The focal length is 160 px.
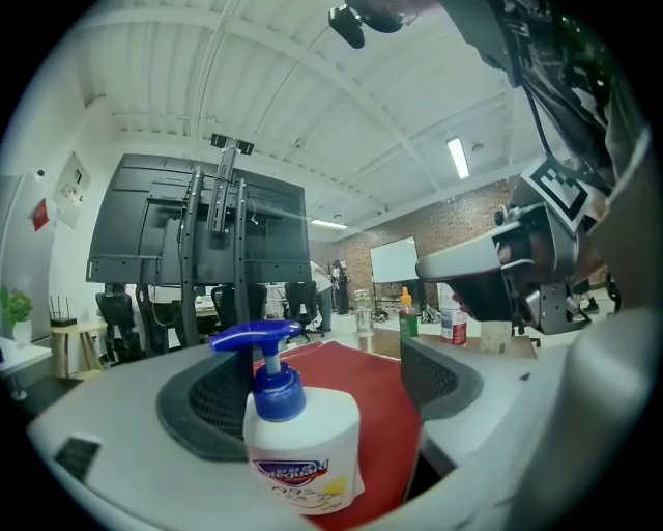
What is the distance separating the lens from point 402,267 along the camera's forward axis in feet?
11.10

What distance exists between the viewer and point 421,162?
2272 millimetres

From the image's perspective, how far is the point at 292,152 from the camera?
2.18 metres

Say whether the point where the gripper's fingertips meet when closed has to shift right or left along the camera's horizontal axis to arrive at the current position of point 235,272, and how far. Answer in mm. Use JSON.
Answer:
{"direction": "left", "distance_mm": 417}

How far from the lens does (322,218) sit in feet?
16.23

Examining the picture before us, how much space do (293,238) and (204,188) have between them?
1.895 ft

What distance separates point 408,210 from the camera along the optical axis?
3904mm

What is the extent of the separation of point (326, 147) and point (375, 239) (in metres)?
3.13

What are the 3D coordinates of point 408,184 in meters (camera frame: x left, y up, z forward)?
(-1.862, 1.874, 3.298)

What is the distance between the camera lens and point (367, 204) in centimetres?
385.3

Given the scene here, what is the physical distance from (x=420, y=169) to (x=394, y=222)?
1706mm

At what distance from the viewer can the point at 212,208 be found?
0.61m

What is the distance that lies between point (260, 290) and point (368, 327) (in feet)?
3.89

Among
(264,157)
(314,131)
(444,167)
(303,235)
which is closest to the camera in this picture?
(303,235)

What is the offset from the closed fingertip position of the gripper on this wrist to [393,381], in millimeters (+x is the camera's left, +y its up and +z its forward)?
(-123, -197, 160)

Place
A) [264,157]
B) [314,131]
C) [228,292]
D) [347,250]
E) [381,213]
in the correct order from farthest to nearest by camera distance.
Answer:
[347,250] → [381,213] → [264,157] → [314,131] → [228,292]

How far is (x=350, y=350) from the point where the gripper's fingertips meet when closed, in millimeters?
430

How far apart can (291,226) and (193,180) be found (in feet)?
2.01

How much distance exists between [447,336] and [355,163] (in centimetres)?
305.3

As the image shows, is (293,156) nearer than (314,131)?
No

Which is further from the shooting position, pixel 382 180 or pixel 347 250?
pixel 347 250

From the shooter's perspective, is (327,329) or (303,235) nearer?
(303,235)

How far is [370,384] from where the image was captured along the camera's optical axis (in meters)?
0.27

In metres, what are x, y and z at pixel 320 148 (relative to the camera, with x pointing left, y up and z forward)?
(0.163, 1.812, 2.178)

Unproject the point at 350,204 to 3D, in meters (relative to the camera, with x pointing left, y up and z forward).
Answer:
(-0.553, 1.610, 4.211)

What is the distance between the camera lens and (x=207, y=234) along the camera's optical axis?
632 millimetres

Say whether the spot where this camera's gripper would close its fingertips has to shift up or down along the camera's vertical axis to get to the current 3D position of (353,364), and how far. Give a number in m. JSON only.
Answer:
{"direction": "down", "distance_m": 0.219}
